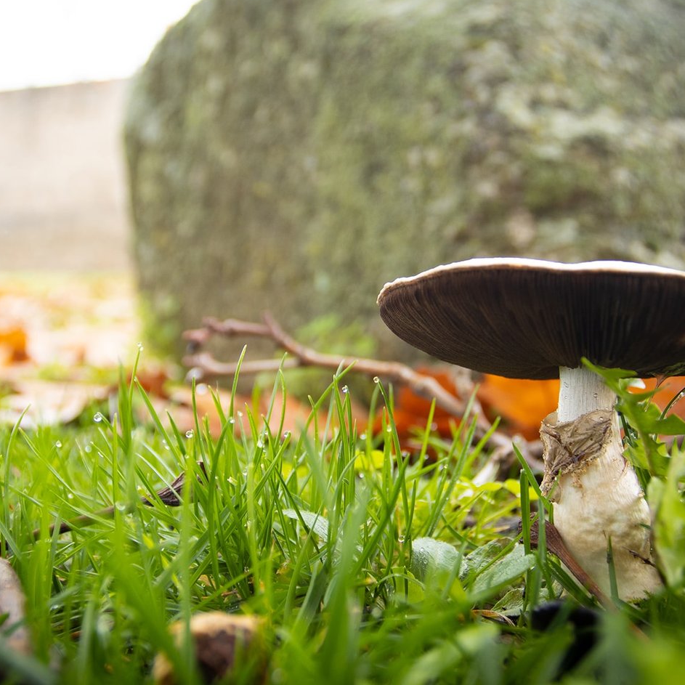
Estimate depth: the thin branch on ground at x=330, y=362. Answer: 33.9 cm
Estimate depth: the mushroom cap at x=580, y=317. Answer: 19.2 cm
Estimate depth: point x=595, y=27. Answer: 42.7 cm
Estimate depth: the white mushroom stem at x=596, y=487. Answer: 20.8 cm
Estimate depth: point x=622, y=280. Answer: 17.9 cm
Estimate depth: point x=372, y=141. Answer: 45.0 cm
